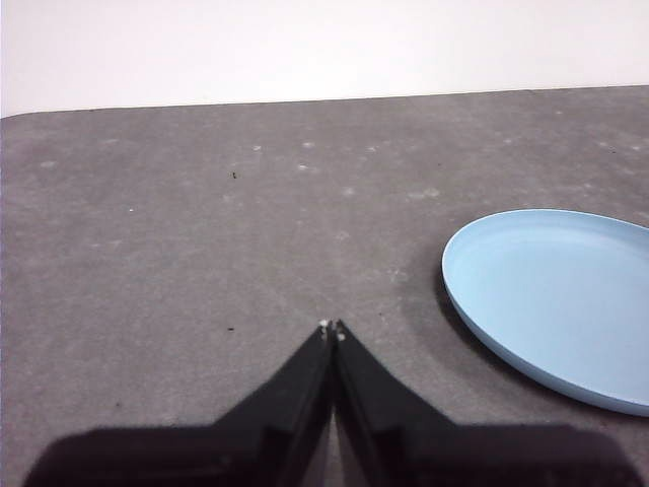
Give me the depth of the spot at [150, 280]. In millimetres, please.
342mm

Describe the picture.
A dark gripper is over a mottled grey-brown surface with a light blue plate on the right and a white background behind.

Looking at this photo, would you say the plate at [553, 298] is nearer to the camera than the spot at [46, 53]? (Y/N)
Y

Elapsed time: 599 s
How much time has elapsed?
The elapsed time is 599 seconds.

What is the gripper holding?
Nothing

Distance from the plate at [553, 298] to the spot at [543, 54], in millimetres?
627mm

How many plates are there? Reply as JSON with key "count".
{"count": 1}

